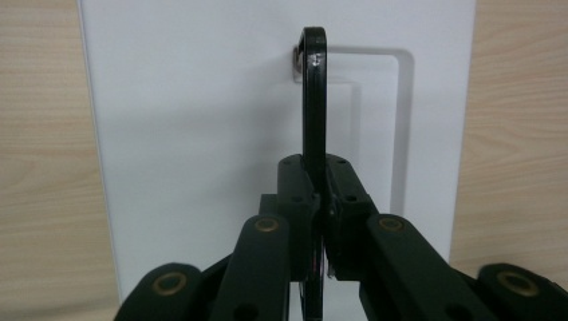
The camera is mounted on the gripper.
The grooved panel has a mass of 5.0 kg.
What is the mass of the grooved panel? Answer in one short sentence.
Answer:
The grooved panel has a mass of 5.0 kg.
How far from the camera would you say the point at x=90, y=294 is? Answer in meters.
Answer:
0.279 m.
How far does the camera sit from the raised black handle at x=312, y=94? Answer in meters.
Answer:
0.091 m.
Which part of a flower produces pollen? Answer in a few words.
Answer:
The anther
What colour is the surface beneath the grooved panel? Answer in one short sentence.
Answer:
The surface is light brown.
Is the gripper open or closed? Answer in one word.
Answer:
Closed
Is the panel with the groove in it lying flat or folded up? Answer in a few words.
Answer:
Lying flat
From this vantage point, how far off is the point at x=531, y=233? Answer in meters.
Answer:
0.363 m.
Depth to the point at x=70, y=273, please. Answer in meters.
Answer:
0.271 m.
